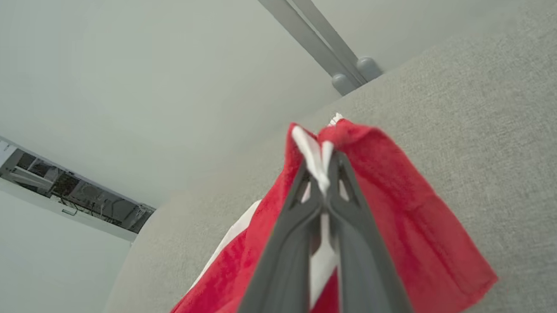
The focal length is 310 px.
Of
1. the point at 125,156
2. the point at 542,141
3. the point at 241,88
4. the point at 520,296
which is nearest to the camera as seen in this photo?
the point at 520,296

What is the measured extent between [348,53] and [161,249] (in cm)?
51.4

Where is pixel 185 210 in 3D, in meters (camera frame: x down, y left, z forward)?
(0.087, 0.149, 0.533)

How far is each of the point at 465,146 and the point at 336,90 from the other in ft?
1.725

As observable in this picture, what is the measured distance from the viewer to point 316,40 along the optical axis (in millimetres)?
645

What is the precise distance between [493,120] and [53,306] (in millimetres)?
1101

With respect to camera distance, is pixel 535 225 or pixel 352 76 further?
pixel 352 76

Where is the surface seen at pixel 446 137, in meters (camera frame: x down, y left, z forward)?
(-0.015, -0.135, 0.238)

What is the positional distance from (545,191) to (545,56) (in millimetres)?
118

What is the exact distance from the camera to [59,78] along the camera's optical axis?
84.4 centimetres

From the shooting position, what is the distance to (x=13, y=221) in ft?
2.913

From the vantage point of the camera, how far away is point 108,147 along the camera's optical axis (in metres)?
1.050

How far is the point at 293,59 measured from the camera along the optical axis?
27.24 inches

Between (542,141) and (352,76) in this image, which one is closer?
(542,141)

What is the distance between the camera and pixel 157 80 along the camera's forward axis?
0.804 metres

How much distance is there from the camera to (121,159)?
1.098 metres

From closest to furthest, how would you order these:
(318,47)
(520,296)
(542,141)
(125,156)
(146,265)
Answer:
(520,296) < (542,141) < (146,265) < (318,47) < (125,156)

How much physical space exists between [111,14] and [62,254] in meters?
0.685

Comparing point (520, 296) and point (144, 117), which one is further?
point (144, 117)

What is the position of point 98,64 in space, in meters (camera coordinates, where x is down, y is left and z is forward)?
(-0.225, 0.436, 0.790)

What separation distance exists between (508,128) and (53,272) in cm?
110.6

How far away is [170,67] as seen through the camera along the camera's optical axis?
0.765 meters

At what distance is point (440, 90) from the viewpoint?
0.271 metres
